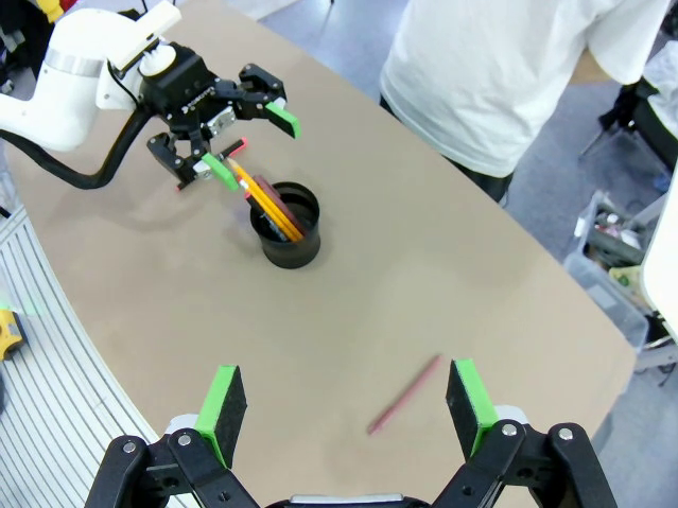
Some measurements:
[request] Seen from the camera, which is farther off, the surface at [302, 456] or the surface at [240, 210]?
[reply] surface at [240, 210]
[request] Seen from the camera, which is farther off, the surface at [180, 53] or the yellow pencil @ [257, 192]?
[reply] yellow pencil @ [257, 192]
[request] Seen from the camera, which is farther off, the surface at [494, 347] or the surface at [615, 263]?
[reply] surface at [615, 263]
[request] Report the depth value at the reddish-pink pen @ [405, 396]. (Unit: centimetres) Number only.
[reply] 47.1
[request] Could you estimate how far the surface at [545, 372] is from the camera (centimetres)? Number only.
[reply] 48.7
[request] In three-dimensional space, how far apart are the surface at [494, 347] and the reddish-pink pen @ [405, 396] (centimetres)? Number only.
[reply] 14.5
[request] What's the depth to the surface at [137, 399] (centimetres)? Number only.
[reply] 45.7
